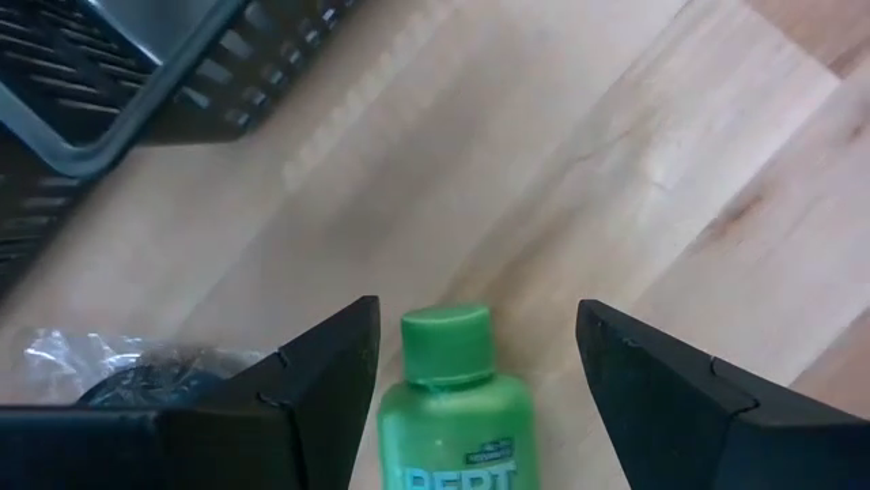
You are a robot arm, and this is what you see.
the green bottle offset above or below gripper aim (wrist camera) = down 0.4 inches
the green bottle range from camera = 3.7 inches
